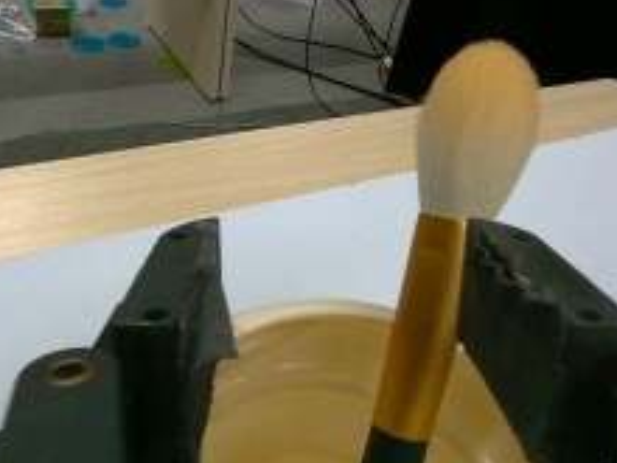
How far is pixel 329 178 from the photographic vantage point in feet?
1.282

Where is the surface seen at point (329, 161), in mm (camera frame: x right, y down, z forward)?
(14, -47, 404)

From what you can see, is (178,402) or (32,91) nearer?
(178,402)

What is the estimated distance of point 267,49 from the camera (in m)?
2.005

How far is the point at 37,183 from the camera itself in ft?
1.119

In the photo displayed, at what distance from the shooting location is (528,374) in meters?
0.080

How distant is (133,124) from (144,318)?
1605mm

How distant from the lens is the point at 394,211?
33.9cm

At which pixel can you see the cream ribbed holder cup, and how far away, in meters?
(290, 436), 0.163 meters

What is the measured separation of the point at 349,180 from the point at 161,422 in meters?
0.322

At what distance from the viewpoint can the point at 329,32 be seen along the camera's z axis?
2135mm

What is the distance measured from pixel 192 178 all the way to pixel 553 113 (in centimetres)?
32.1

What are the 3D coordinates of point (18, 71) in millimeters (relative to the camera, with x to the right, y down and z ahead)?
(-827, -455, 1704)

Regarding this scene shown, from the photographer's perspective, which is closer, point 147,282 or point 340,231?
point 147,282

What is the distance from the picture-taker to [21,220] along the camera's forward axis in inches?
12.44

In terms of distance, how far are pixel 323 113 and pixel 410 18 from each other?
0.431m

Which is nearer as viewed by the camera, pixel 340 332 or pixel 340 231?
pixel 340 332

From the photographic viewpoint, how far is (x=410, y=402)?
100 millimetres
